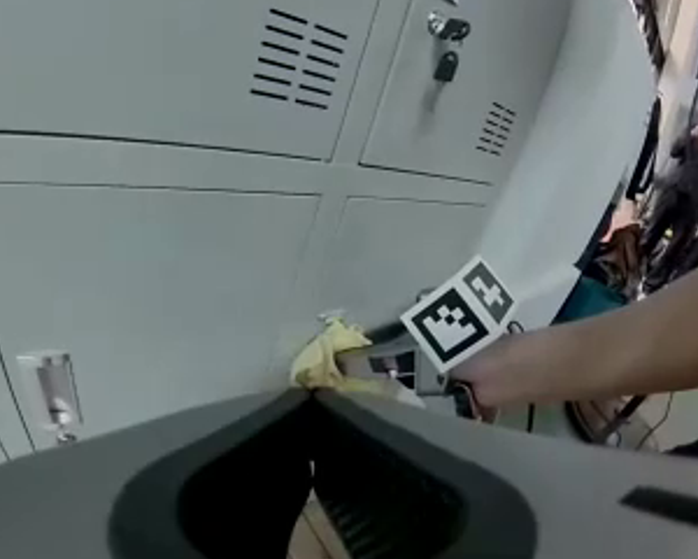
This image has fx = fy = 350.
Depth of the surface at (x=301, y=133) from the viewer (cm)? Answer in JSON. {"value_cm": 25.4}
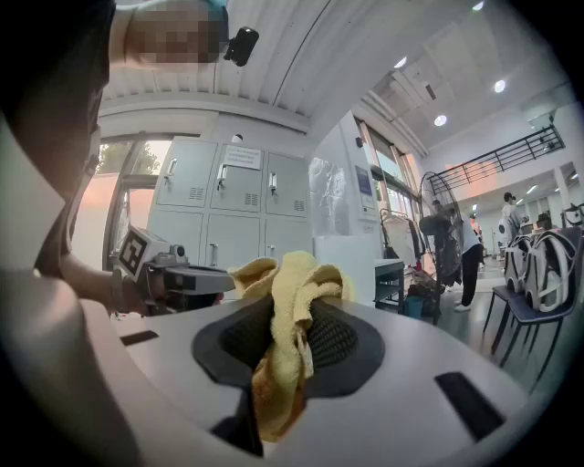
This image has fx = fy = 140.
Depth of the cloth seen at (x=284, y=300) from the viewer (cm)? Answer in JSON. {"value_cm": 9.5}
